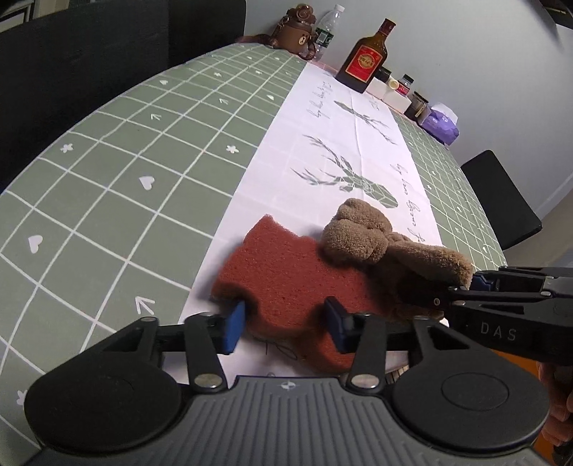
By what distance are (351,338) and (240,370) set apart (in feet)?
0.27

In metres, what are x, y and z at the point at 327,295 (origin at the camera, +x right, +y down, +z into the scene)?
(0.026, 0.037, 0.171)

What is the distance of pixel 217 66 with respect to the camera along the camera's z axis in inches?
15.84

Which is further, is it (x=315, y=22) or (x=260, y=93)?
(x=315, y=22)

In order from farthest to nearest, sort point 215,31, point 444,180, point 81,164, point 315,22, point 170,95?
point 315,22 > point 444,180 > point 215,31 > point 170,95 > point 81,164

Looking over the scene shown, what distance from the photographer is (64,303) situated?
0.12 m

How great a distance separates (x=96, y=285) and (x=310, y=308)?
0.14m

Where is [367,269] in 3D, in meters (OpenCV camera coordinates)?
(0.060, 0.022, 0.193)

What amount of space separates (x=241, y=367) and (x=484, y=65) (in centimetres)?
114.5

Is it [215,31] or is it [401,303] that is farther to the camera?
[215,31]

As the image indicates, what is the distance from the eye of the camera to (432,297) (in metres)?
0.16

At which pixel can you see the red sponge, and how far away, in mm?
[287,283], 165 mm

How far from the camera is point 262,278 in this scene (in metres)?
0.16

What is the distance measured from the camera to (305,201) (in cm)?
27.1

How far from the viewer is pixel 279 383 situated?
0.06 m

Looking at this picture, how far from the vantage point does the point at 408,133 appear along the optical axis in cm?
65.7

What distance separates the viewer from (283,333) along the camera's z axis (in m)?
0.15

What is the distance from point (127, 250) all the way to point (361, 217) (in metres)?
0.17
